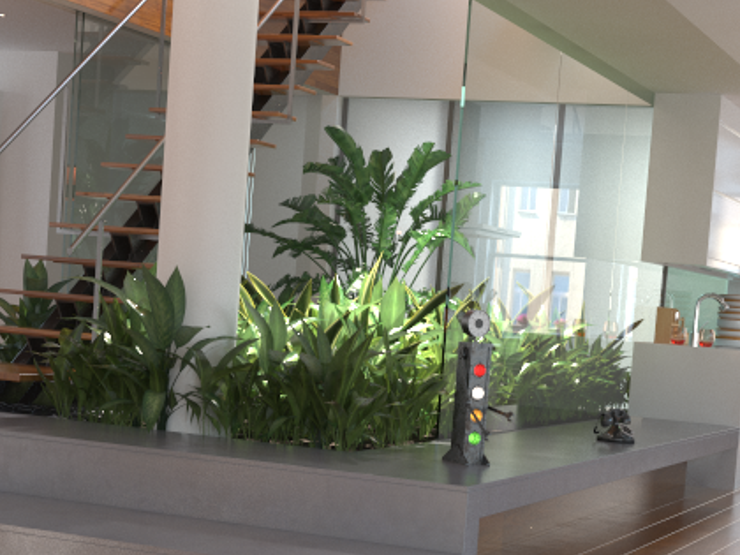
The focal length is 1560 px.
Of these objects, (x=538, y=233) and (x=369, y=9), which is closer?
(x=538, y=233)

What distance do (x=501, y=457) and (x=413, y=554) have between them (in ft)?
3.92

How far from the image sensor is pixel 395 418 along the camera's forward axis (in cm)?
593

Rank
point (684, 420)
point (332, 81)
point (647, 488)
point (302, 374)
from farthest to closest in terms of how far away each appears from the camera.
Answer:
point (332, 81) > point (684, 420) > point (647, 488) > point (302, 374)

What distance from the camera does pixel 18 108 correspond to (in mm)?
10434

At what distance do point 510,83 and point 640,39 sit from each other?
895 millimetres

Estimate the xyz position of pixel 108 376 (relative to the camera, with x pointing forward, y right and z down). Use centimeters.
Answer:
(629, -103, 40)

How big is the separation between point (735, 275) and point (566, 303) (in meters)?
3.45

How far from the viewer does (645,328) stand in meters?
9.39

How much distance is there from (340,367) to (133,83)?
3354mm

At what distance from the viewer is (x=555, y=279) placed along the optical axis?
775 cm

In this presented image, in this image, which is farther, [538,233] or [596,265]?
[596,265]

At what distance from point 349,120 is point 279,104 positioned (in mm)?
2077

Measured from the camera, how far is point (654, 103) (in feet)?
30.0

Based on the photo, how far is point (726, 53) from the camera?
7.66 metres

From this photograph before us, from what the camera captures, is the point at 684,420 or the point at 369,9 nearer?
the point at 684,420

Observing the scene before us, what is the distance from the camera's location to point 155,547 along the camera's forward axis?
4.69 m

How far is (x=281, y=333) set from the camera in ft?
20.3

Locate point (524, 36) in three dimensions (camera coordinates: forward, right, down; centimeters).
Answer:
(710, 70, -108)

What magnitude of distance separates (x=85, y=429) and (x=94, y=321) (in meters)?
0.59

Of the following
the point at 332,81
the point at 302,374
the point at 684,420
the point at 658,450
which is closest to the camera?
the point at 302,374

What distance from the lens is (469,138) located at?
6.58 metres

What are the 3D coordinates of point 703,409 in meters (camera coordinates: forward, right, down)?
(8.93, 1.94, 0.76)
